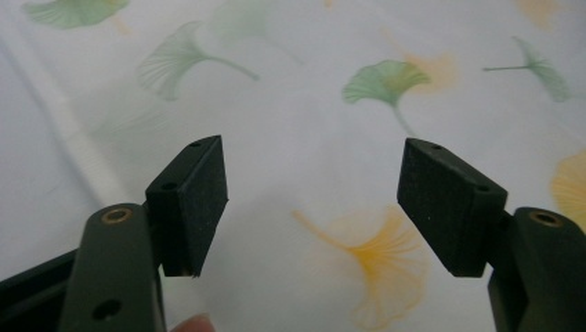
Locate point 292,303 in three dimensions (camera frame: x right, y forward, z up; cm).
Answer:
(0.0, 12.0, -5.5)

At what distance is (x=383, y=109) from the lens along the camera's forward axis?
0.564 feet

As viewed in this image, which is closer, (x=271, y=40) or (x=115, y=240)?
(x=115, y=240)

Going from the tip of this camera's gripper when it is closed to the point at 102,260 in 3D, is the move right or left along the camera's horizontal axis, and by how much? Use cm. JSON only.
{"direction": "left", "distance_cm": 4.7}

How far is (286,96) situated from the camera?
169mm

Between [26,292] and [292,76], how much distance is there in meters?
0.150

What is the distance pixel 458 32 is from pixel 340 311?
20.3 cm

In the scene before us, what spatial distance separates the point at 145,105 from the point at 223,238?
0.272 feet

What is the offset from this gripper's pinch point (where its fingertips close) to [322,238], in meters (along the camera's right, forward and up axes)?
(0.003, 0.022, -0.030)

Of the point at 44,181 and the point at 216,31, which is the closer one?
the point at 44,181

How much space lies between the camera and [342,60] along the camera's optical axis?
0.615 feet

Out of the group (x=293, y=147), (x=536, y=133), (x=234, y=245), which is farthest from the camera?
(x=536, y=133)

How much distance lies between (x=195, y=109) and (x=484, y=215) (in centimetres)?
13.6

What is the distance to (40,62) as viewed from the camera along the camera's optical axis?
0.163 meters

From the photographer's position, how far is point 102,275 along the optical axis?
0.054 m

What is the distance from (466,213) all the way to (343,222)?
0.066 metres

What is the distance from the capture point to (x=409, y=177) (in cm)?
10.3

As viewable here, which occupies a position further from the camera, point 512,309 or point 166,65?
point 166,65

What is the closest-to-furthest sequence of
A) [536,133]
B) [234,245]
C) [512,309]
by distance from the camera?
[512,309]
[234,245]
[536,133]

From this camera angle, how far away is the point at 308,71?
180 millimetres

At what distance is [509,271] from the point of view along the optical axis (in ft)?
0.217

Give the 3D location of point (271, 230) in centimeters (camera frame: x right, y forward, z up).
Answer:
(-0.9, 13.2, -2.8)

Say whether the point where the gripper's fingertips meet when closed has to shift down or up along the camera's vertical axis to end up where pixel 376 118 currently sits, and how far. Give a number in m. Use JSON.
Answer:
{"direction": "up", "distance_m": 0.029}

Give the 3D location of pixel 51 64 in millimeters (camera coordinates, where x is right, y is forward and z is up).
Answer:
(-132, 163, 56)

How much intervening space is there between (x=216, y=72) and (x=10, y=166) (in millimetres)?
106

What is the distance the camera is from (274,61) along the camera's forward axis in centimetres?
18.1

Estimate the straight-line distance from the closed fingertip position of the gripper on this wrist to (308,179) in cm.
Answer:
3.5
